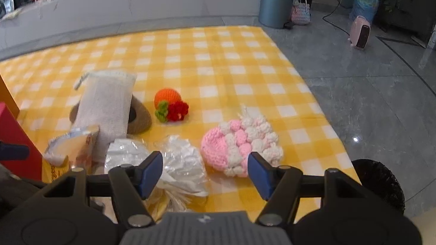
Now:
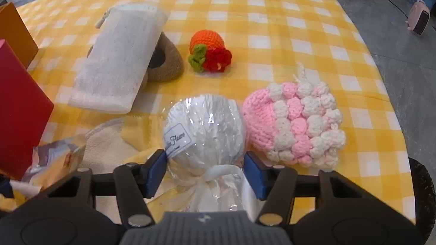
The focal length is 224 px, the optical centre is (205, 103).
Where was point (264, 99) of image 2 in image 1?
[217, 134]
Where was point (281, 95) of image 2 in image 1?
[230, 129]
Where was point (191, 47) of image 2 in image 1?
[155, 104]
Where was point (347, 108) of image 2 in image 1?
[285, 131]
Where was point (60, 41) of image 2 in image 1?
[40, 103]
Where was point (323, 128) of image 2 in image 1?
[264, 147]
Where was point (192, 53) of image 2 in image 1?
[157, 108]
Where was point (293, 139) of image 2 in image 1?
[241, 157]
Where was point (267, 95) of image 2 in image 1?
[219, 131]
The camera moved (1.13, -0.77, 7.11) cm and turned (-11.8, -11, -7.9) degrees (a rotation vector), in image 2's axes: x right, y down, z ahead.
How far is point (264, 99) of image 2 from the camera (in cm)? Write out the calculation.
Same point in image 1: (217, 134)
Lens distortion: small
With the camera's turn undone = (217, 134) rotated by (11.8, 11, 7.9) degrees = (260, 92)
Disparity in y = 92 - 99 = -7 px, too small to triangulate
Depth by eye ≈ 20.8 cm
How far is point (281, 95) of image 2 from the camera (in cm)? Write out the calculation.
Same point in image 1: (230, 129)
Lens distortion: small
With the camera's turn undone = (230, 129) rotated by (11.8, 11, 7.9) degrees = (274, 89)
Disparity in x = 274 - 281 = -7 px, too small to triangulate
Depth by eye ≈ 20.3 cm
